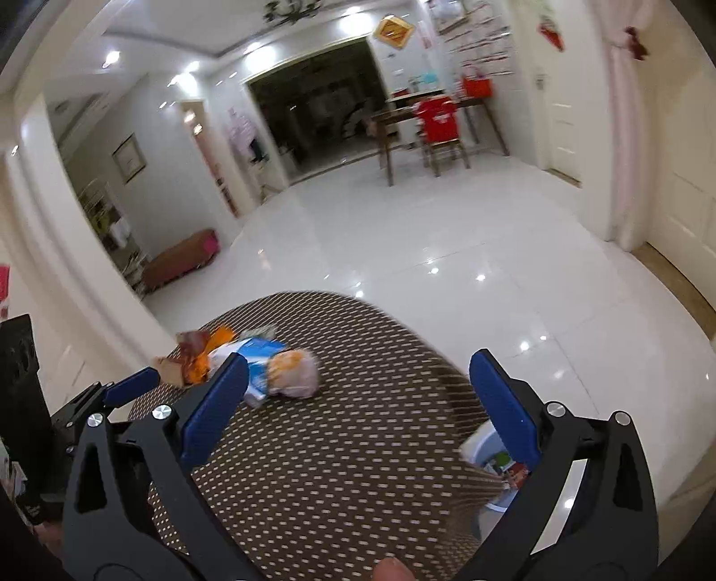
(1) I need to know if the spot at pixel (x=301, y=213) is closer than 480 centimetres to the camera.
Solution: yes
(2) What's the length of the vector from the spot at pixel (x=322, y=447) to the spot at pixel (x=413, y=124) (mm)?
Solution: approx. 4218 millimetres
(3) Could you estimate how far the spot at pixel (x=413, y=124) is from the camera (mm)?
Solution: approx. 3580 millimetres
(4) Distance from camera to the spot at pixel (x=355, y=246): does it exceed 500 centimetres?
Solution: no
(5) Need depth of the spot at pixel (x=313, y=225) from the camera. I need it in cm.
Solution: approx. 258.8 centimetres
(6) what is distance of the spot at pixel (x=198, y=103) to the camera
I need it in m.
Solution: approx. 2.931 metres
